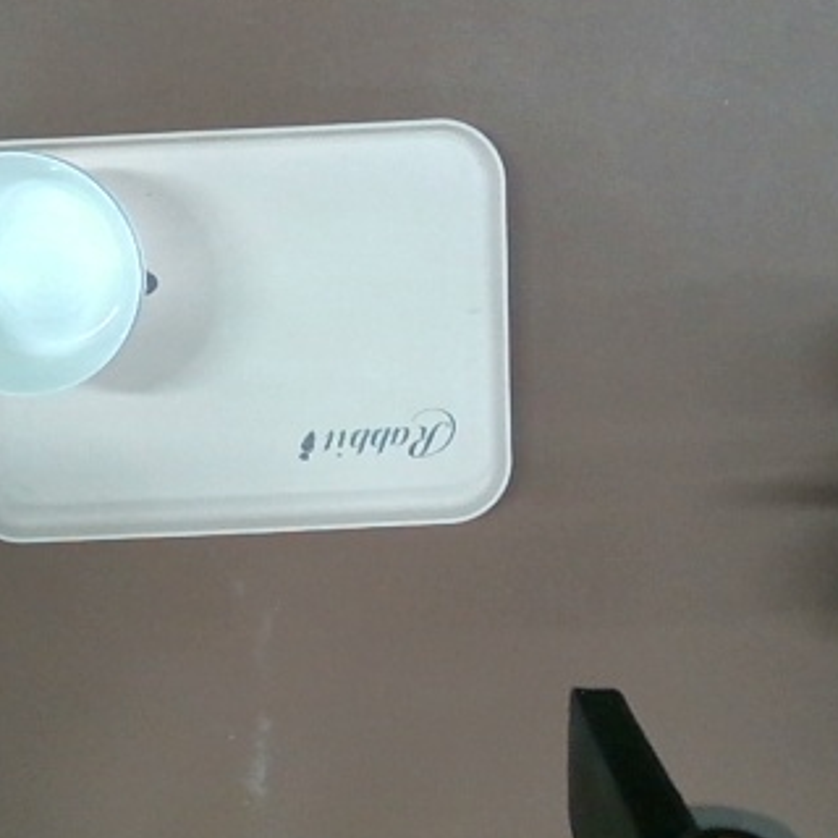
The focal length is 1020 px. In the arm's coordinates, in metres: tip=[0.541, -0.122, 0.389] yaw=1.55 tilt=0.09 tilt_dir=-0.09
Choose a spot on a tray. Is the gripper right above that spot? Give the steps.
Tray: at (331, 346)
Spot straight below the gripper: (324, 313)
Gap right in the image ~ 0.003 m
Gap up in the image ~ -0.019 m
Image right, in the arm's axes = (cos(yaw), sin(yaw)) = (cos(1.55), sin(1.55)) = (0.021, 1.000)
Image up, in the arm's axes = (-sin(yaw), cos(yaw)) = (-1.000, 0.021)
Move = gap right * image right + gap up * image up = 0.003 * (0.021, 1.000) + (-0.019) * (-1.000, 0.021) = (0.019, 0.003) m
Goal = tip + move = (0.541, -0.122) + (0.019, 0.003) = (0.560, -0.119) m
Distance to move = sqrt(0.019**2 + 0.003**2) = 0.019 m
Lined up (within 0.02 m)? 0.019 < 0.02, so yes
